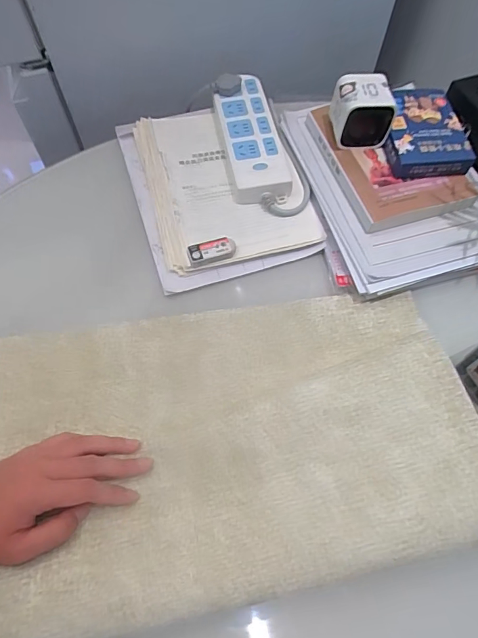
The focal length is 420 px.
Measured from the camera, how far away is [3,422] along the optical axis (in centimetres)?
44.7

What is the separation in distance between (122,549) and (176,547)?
4.8 centimetres

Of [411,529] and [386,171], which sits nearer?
[411,529]

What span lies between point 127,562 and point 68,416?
0.525 ft

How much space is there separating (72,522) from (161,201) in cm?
38.5

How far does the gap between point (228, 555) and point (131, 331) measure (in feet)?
0.83

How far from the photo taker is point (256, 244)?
0.54m

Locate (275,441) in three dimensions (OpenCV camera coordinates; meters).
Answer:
(0.034, 0.116, 0.402)

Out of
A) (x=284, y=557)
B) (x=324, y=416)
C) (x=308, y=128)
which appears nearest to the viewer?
(x=284, y=557)

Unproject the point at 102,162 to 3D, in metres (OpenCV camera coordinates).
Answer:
(-0.189, -0.217, 0.586)

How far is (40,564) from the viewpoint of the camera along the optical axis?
366 mm

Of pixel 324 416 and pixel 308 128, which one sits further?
pixel 308 128

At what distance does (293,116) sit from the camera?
61.0cm

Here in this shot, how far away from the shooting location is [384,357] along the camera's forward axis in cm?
42.3

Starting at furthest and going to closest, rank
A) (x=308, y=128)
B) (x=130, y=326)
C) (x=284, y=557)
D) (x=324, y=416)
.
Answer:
(x=308, y=128) > (x=130, y=326) > (x=324, y=416) > (x=284, y=557)

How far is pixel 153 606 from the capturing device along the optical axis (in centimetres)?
34.0

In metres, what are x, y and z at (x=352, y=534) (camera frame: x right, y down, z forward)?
(0.094, 0.178, 0.352)

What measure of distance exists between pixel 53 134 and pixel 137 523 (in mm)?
623

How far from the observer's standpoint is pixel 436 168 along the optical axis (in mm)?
518

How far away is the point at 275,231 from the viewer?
54.4 cm

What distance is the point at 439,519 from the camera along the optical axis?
0.35 metres

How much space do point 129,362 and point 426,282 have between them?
1.181 ft

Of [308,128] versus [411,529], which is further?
[308,128]
